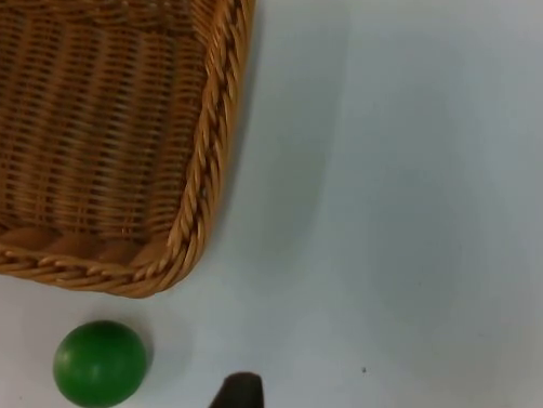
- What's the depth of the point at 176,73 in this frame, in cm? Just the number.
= 38.8
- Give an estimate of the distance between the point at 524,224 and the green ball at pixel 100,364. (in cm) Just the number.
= 23.3
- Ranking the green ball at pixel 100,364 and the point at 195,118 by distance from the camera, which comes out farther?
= point at 195,118
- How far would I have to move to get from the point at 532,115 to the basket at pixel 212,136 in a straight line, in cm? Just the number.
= 18.6
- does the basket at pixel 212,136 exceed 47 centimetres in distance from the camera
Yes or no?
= No
